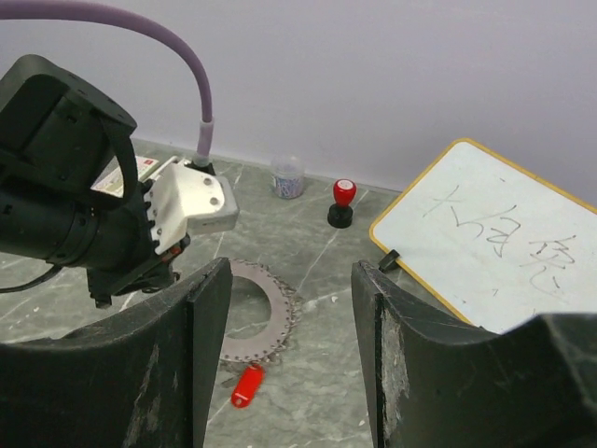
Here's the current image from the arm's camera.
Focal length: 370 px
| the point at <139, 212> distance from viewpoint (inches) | 12 |
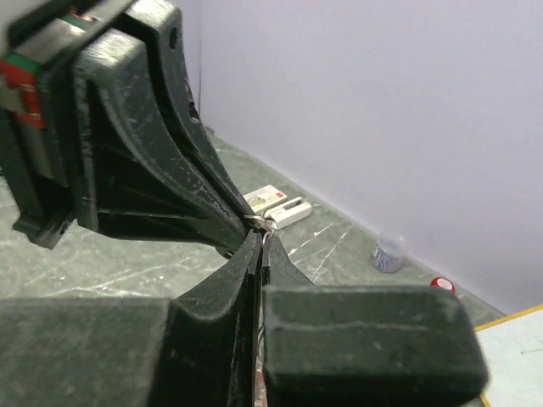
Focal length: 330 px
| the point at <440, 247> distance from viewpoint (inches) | 25 |
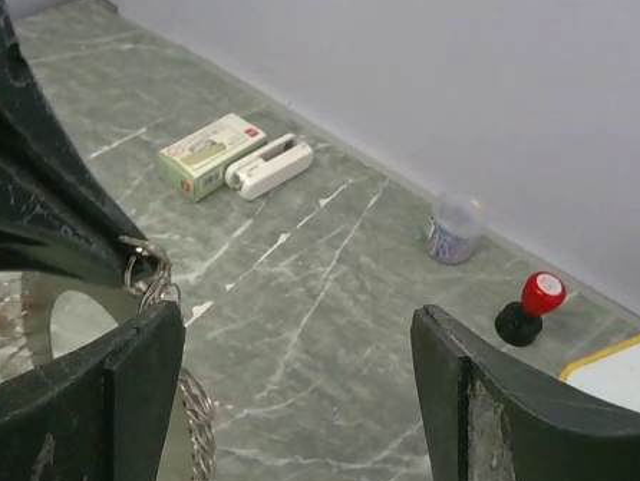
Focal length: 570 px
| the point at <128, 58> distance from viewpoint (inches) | 29 |
